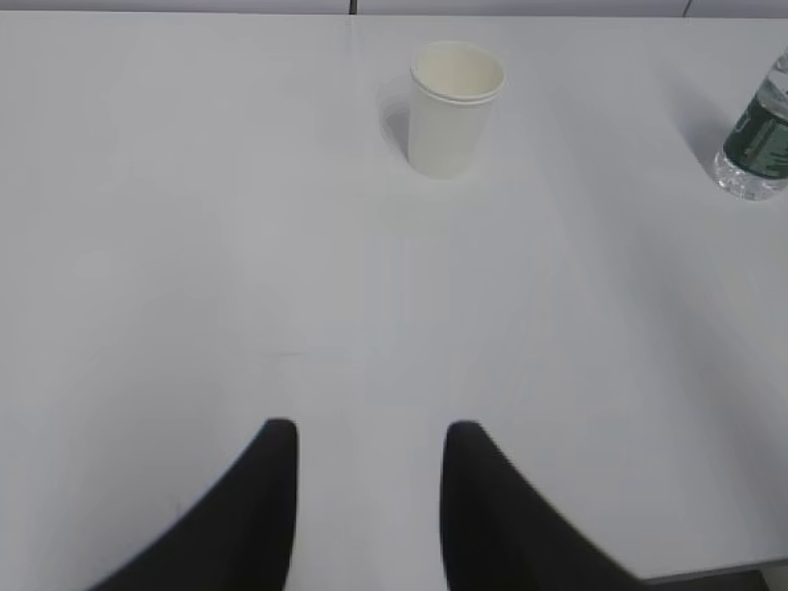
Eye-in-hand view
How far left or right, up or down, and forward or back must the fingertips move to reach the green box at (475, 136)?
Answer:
Green box not found.
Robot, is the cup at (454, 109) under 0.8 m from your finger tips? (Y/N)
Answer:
Y.
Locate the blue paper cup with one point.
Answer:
Blue paper cup not found.
